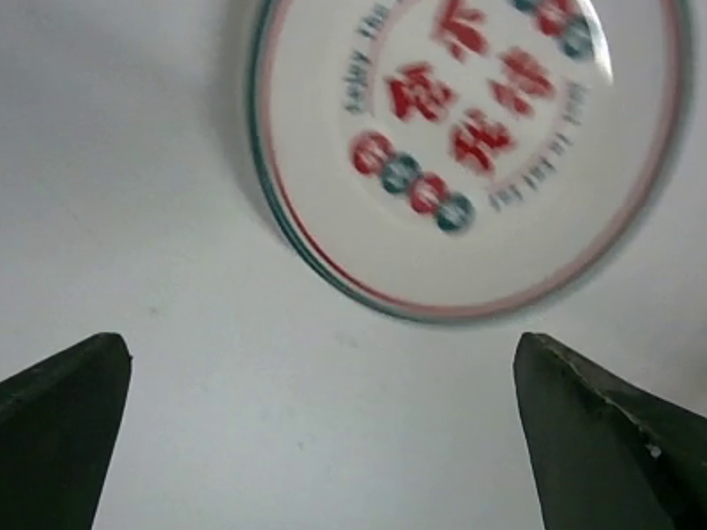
- What's the approach-axis offset to the white plate @ <471, 64> from the fingertips? Reply in plain English.
- Along where the gripper points, the separation between its tips and the white plate @ <471, 64> is 17.0 cm.
- The white plate @ <471, 64> right of the gripper?
- yes
